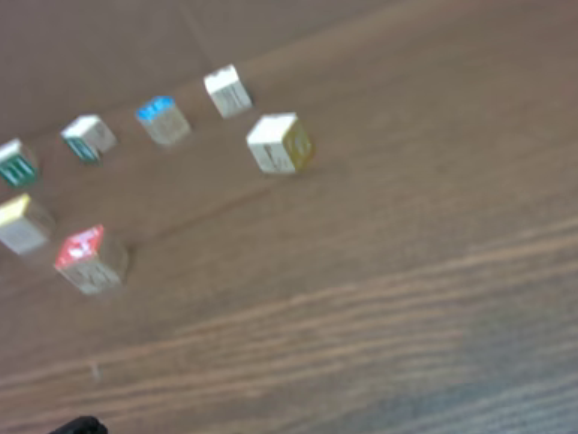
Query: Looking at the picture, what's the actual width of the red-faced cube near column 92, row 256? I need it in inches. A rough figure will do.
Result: 2 inches
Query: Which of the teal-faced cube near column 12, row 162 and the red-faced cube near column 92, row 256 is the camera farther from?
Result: the teal-faced cube
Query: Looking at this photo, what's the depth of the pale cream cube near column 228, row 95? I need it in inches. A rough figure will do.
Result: 17 inches
